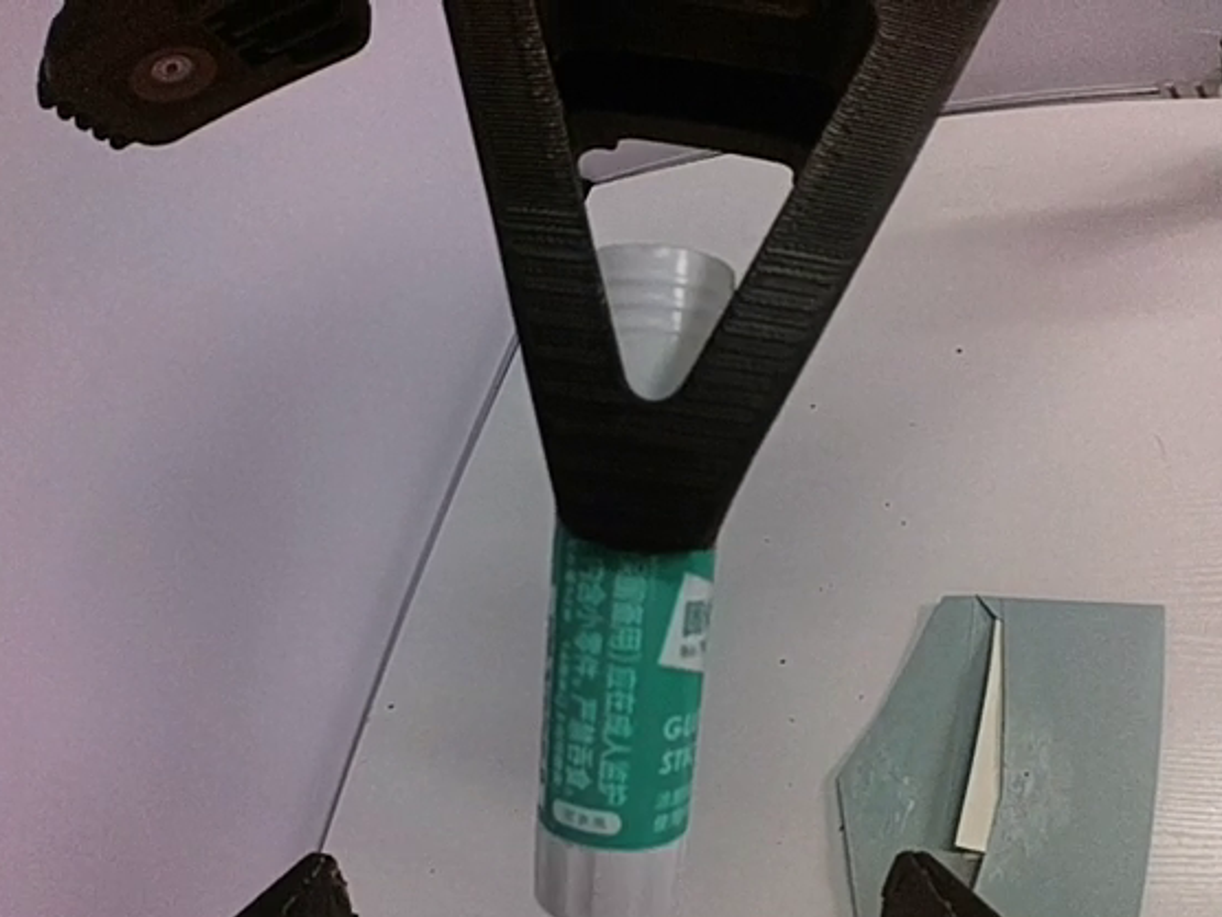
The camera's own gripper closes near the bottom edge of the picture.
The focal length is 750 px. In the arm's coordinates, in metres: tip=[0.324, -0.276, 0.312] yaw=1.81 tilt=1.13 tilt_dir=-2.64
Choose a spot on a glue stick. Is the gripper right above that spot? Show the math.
Glue stick: pixel (625, 704)
Going straight down, the gripper lands at: (621, 901)
Gap right in the image ~ 0.015 m
Gap up in the image ~ 0.019 m
Image right, in the arm's axes = (cos(yaw), sin(yaw)) = (cos(1.81), sin(1.81)) = (-0.237, 0.972)
Image up, in the arm's axes = (-sin(yaw), cos(yaw)) = (-0.972, -0.237)
Move = gap right * image right + gap up * image up = 0.015 * (-0.237, 0.972) + 0.019 * (-0.972, -0.237) = (-0.022, 0.010) m
Goal = tip + move = (0.324, -0.276) + (-0.022, 0.010) = (0.302, -0.266) m
Length of the move = sqrt((-0.022)**2 + 0.010**2) = 0.024 m
Lined up (within 0.02 m)? 0.024 >= 0.02, so no
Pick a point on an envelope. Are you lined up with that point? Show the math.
Envelope: pixel (1062, 770)
Going straight down, the gripper lands at: (621, 901)
Gap right in the image ~ 0.085 m
Gap up in the image ~ 0.069 m
Image right, in the arm's axes = (cos(yaw), sin(yaw)) = (cos(1.81), sin(1.81)) = (-0.237, 0.972)
Image up, in the arm's axes = (-sin(yaw), cos(yaw)) = (-0.972, -0.237)
Move = gap right * image right + gap up * image up = 0.085 * (-0.237, 0.972) + 0.069 * (-0.972, -0.237) = (-0.087, 0.066) m
Goal = tip + move = (0.324, -0.276) + (-0.087, 0.066) = (0.237, -0.210) m
Length of the move = sqrt((-0.087)**2 + 0.066**2) = 0.109 m
Lined up (within 0.02 m)? 0.109 >= 0.02, so no
